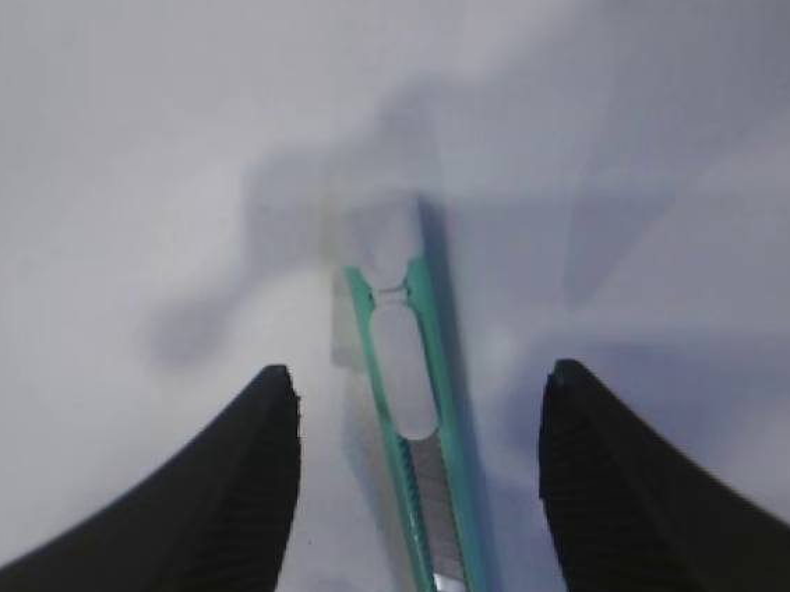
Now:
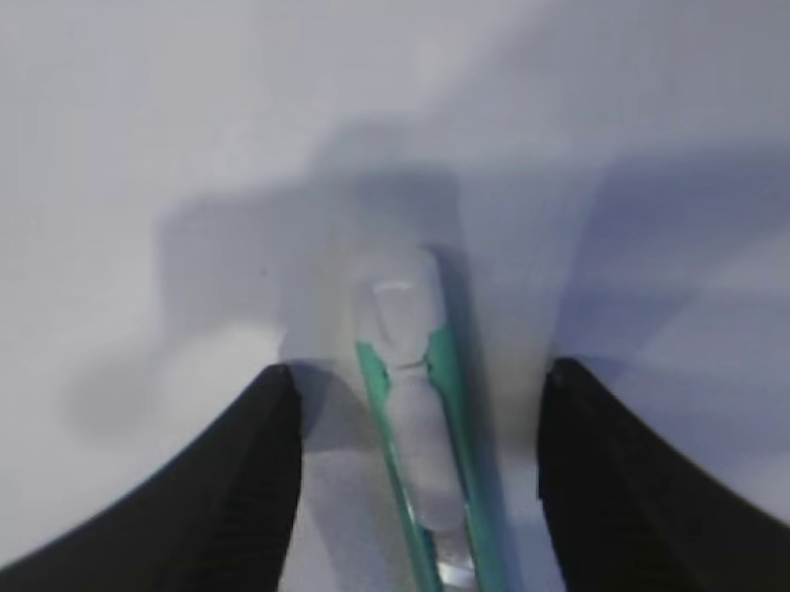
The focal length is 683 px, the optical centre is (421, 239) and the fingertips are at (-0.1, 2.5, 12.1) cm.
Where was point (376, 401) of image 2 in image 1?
[362, 322]
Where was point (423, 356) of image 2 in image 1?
[403, 281]
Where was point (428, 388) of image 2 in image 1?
[406, 310]
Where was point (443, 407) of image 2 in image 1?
[419, 326]
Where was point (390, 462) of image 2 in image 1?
[374, 381]
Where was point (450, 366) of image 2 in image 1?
[426, 292]
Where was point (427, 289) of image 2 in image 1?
[407, 220]
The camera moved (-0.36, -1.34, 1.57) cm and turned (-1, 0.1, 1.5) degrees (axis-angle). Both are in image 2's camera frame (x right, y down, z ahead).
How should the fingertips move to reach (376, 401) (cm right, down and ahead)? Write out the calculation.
Match in image 1: (362, 322)
Lens distortion: small
Without the rotation = (362, 322) rotated by (1, -0.1, -1.5) degrees = (363, 311)
Shift in y = 311 - 401 = -90 px
Pixels from centre = 311 - 239 = 72 px
Depth = (focal length × move down - pixels from centre × move ahead) / shift = (683 × (-1.34) - 72 × 1.57) / (-90) = (-915.22 - 113.04) / (-90) = -1028.26 / (-90) = 11.4 cm
Right of the camera = (x - centre x) × depth / focal length = (376 - 421) × 11.4 / 683 = -0.8 cm
Down from the camera = (y - centre y) × depth / focal length = (401 - 239) × 11.4 / 683 = 2.7 cm
From the fingertips = (right, down, depth) - fingertips = (-0.8, 2.7, 11.4) - (-0.1, 2.5, 12.1) = (-0.7, 0.2, -0.7) cm
Would the fingertips close on that exact spot? yes
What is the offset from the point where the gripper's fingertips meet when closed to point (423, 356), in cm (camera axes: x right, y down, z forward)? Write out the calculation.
Match in image 1: (403, 281)
Lens distortion: small
Without the rotation = (403, 281) rotated by (1, -0.1, -1.5) degrees = (403, 270)
Shift in y = 270 - 356 = -86 px
Pixels from centre = 270 - 239 = 31 px
Depth = (focal length × move down - pixels from centre × move ahead) / shift = (683 × (-1.34) - 31 × 1.57) / (-86) = (-915.22 - 48.67) / (-86) = -963.89 / (-86) = 11.2 cm
Right of the camera = (x - centre x) × depth / focal length = (423 - 421) × 11.2 / 683 = 0.0 cm
Down from the camera = (y - centre y) × depth / focal length = (356 - 239) × 11.2 / 683 = 1.9 cm
From the fingertips = (right, down, depth) - fingertips = (0.0, 1.9, 11.2) - (-0.1, 2.5, 12.1) = (0.1, -0.6, -0.9) cm
Would the fingertips close on that exact spot? yes
